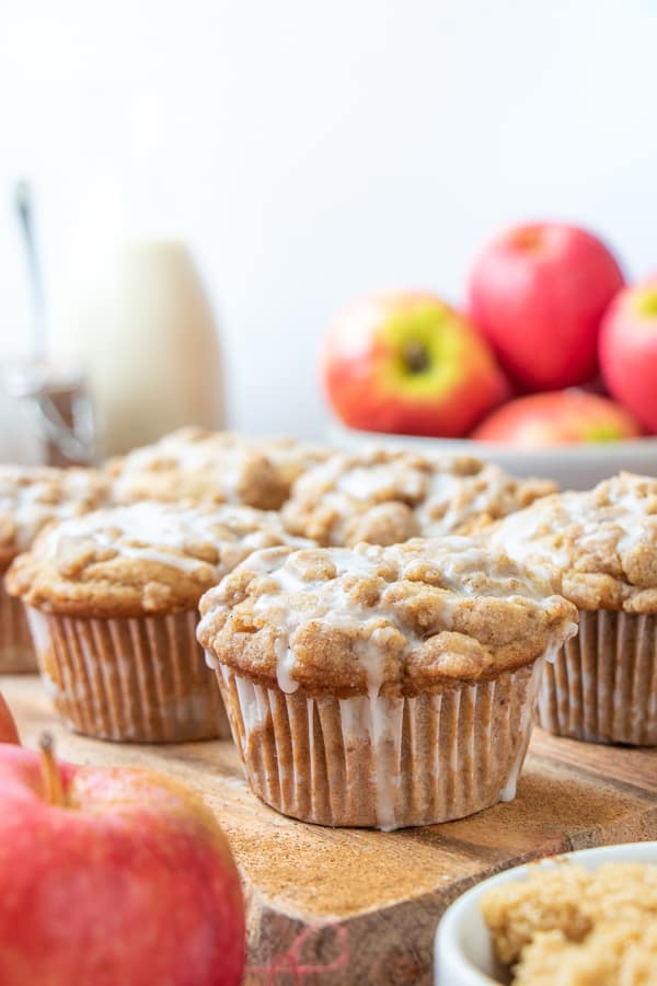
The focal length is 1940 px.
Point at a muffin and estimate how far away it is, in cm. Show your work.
Pixel: (382, 676)
Endpoints: (221, 683), (540, 669)
Size in the image = √((540 - 221)² + (683 - 669)²) = 319 px
Physical size ≈ 7.3 cm
Depth = focal length × physical size / size in the image = 1940 × 7.3 / 319 = 44.4 cm
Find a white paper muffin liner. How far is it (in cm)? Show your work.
Pixel: (383, 749)
Endpoints: (241, 752), (526, 747)
Size in the image = √((526 - 241)² + (752 - 747)²) = 285 px
Physical size ≈ 6.6 cm
Depth = focal length × physical size / size in the image = 1940 × 6.6 / 285 = 44.9 cm
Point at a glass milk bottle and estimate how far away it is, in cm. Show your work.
Pixel: (141, 339)
Endpoints: (111, 238), (168, 431)
Size in the image = √((168 - 111)² + (431 - 238)²) = 201 px
Physical size ≈ 8.2 cm
Depth = focal length × physical size / size in the image = 1940 × 8.2 / 201 = 79.1 cm
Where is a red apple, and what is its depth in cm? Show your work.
Pixel: (410, 366)
Endpoints: (324, 346), (506, 392)
Size in the image = √((506 - 324)² + (392 - 346)²) = 188 px
Physical size ≈ 6.7 cm
Depth = focal length × physical size / size in the image = 1940 × 6.7 / 188 = 69.1 cm
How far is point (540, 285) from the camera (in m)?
0.694
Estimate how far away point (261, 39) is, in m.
0.888
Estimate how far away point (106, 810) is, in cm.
36.1
